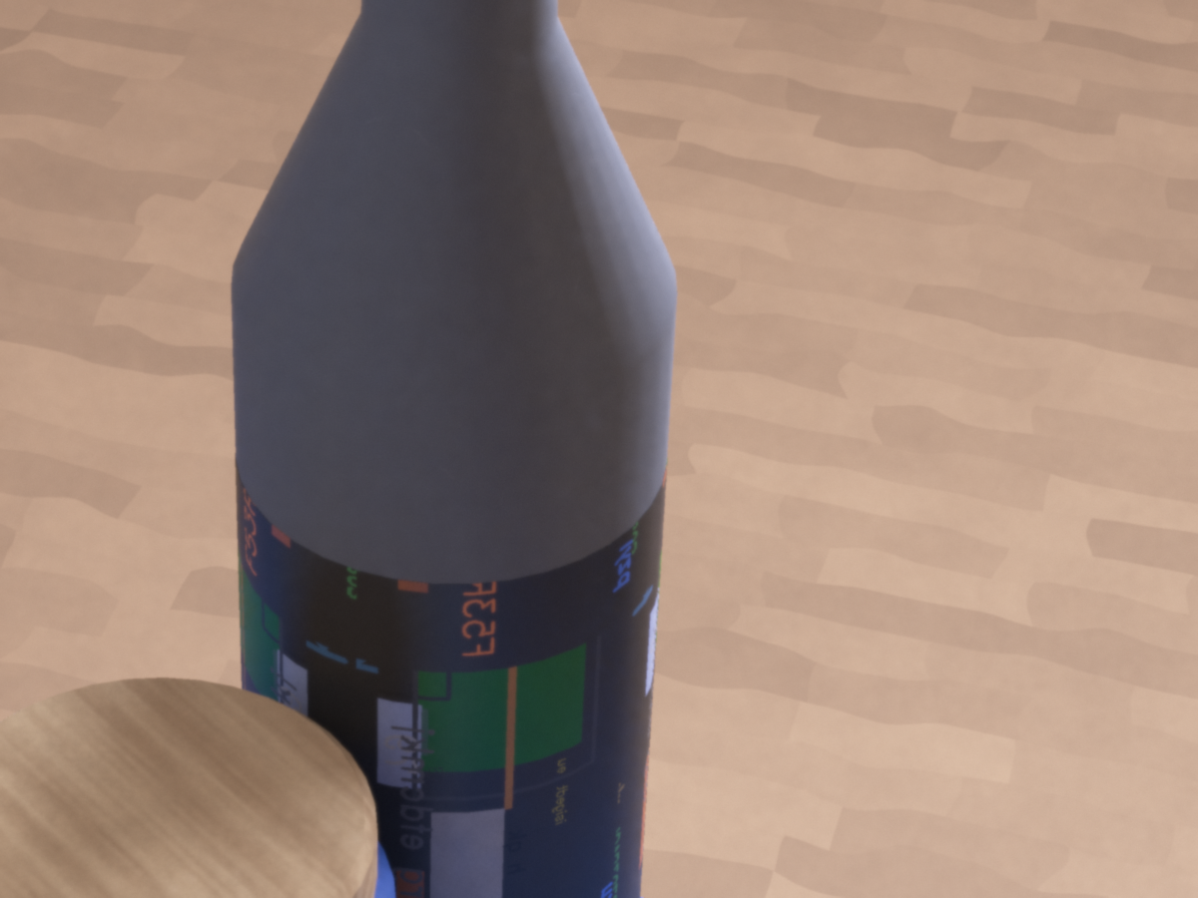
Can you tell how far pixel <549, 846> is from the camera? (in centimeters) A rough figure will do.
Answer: 66 cm
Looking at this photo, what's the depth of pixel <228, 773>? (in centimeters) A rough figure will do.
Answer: 62 cm
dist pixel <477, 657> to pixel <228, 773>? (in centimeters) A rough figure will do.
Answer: 5 cm
